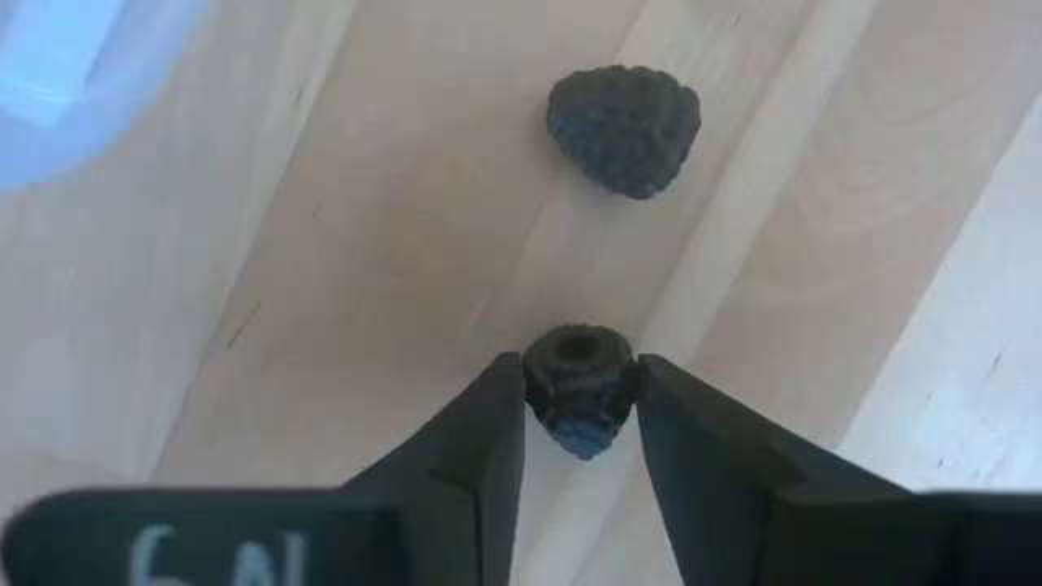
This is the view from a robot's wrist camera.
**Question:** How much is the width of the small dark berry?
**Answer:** ~23 mm

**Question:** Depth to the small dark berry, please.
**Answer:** ~97 mm

